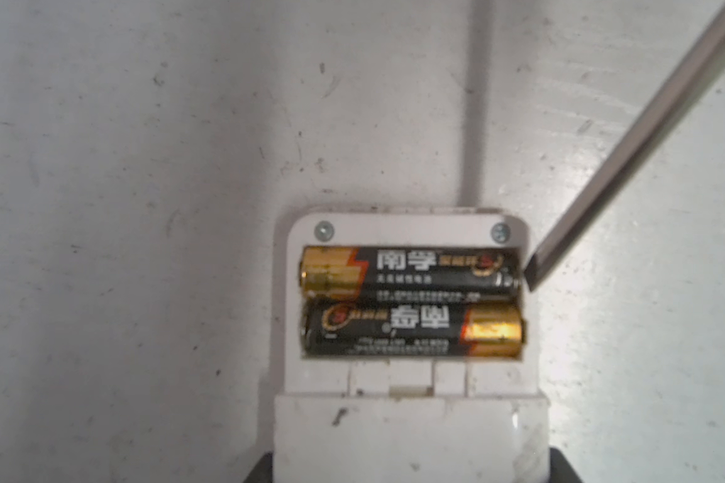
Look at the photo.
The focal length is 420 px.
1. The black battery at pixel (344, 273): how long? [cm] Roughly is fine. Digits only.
4
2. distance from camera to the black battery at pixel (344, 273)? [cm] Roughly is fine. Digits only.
8
